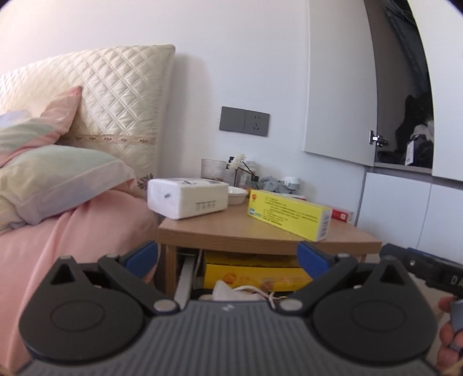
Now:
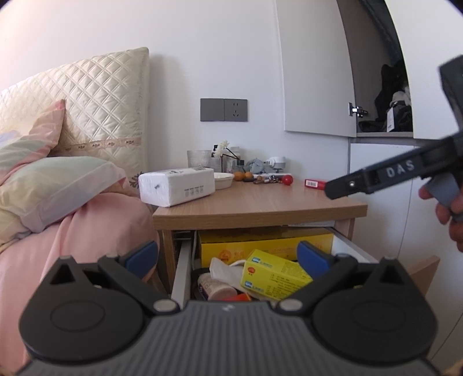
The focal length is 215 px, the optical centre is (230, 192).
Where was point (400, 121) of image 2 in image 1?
[420, 155]
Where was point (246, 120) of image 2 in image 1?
[266, 135]
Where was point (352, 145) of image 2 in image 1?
[367, 174]
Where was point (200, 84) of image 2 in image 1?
[224, 91]
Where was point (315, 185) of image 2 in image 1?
[329, 213]
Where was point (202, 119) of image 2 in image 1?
[220, 128]
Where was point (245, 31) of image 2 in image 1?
[276, 44]
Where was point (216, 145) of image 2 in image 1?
[232, 157]
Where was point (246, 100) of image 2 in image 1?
[268, 115]
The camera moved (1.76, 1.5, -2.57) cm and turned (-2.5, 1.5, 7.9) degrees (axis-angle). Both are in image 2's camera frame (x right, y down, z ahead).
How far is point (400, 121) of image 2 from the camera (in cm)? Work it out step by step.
In image 1: (420, 155)
Lens distortion: too large to triangulate
Depth ≈ 55.2 cm
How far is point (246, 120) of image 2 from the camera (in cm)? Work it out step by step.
In image 1: (266, 135)
Lens distortion: small
With the camera's turn undone = (266, 135) rotated by (2.5, -1.5, -7.9) degrees = (252, 121)
Shift in x = 252 - 246 = 6 px, too small to triangulate
Depth ≈ 75.5 cm
